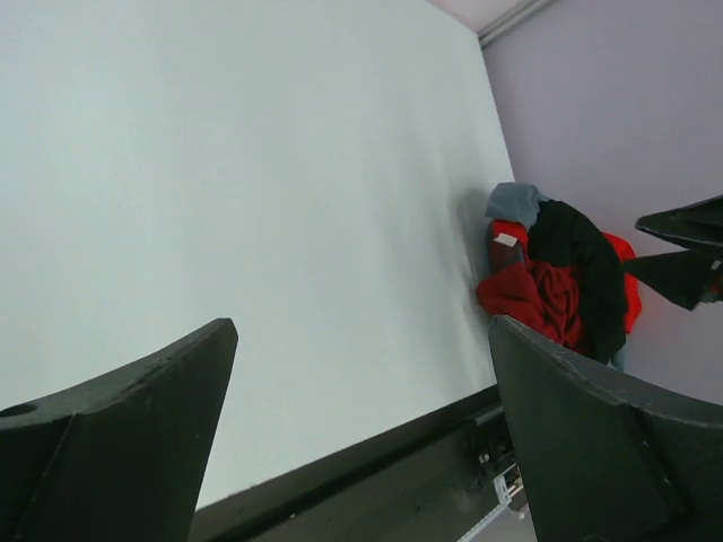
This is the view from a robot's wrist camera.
Question: What's the front-to-back distance from point (101, 431) to point (670, 134), relative to the camera?
(a) 0.374 m (b) 0.665 m (c) 0.210 m (d) 1.181 m
Answer: (b)

Question: I want to know how far point (642, 434) is from the camera.
(a) 0.068 m (b) 0.122 m (c) 0.021 m (d) 0.038 m
Answer: (a)

Question: does point (315, 239) sit closer to the lens than point (629, 412) does
(a) Yes (b) No
Answer: (b)

Question: Work out whether point (144, 121) or point (227, 377) is the more distant one.
(a) point (144, 121) (b) point (227, 377)
Answer: (a)

Question: How much is the distance from point (144, 121) to point (629, 412)?
(a) 0.584 m (b) 0.296 m (c) 0.211 m (d) 0.416 m
Answer: (d)

Question: Point (227, 377) to point (670, 134), how far?
(a) 0.867 m (b) 1.711 m
Answer: (a)

